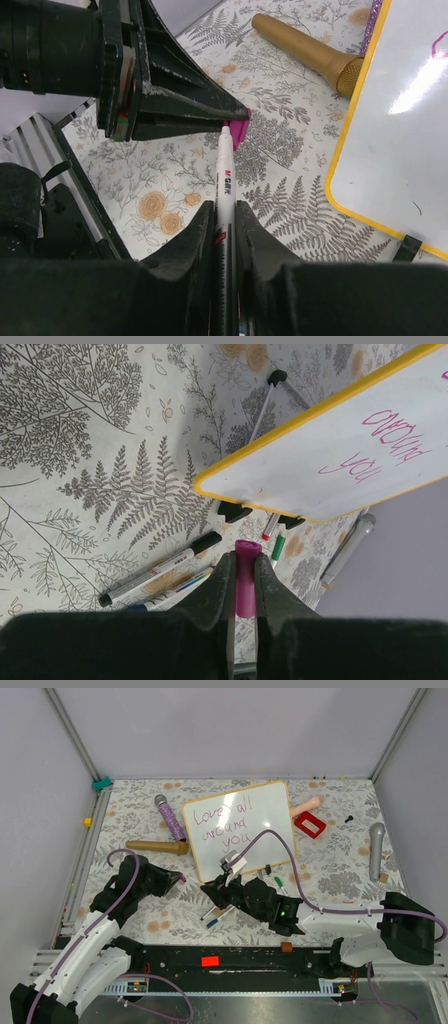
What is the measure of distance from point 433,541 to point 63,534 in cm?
86.9

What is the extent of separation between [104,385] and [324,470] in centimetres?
20.4

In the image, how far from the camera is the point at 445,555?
29.05 inches

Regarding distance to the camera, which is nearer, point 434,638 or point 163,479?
point 434,638

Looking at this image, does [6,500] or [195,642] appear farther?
[6,500]

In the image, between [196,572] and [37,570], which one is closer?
[37,570]

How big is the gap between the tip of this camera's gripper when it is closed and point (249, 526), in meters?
0.254

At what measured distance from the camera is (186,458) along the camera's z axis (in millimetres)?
278

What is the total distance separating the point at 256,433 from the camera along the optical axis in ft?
1.111

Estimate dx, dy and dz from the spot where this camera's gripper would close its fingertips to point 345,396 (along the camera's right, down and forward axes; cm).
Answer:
(6.6, -9.3, 3.3)

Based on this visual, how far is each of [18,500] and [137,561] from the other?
0.372ft

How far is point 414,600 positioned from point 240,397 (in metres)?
0.735

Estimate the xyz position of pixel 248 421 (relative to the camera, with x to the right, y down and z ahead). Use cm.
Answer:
(2.6, -9.6, 32.0)

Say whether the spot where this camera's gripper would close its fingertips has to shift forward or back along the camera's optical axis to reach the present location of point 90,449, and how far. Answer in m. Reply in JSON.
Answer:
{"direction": "forward", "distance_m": 0.064}

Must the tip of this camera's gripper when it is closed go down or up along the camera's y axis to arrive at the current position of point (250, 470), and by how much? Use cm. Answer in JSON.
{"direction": "up", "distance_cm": 5.6}

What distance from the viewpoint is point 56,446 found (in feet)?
0.645

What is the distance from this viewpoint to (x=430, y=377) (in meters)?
0.182

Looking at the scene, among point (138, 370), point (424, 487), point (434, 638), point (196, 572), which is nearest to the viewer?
point (434, 638)

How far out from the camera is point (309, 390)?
1.257 ft

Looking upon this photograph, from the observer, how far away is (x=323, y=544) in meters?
0.658

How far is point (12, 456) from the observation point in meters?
0.182

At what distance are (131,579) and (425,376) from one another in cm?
28.0

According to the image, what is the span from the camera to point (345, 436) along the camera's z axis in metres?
0.233

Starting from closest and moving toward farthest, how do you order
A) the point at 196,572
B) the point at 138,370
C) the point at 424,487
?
1. the point at 138,370
2. the point at 196,572
3. the point at 424,487

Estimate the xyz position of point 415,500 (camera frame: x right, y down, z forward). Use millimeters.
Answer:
(549, -31, 818)

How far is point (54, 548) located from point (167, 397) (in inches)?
5.49

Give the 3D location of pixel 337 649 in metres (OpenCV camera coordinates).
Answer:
(0.012, 0.014, 0.030)
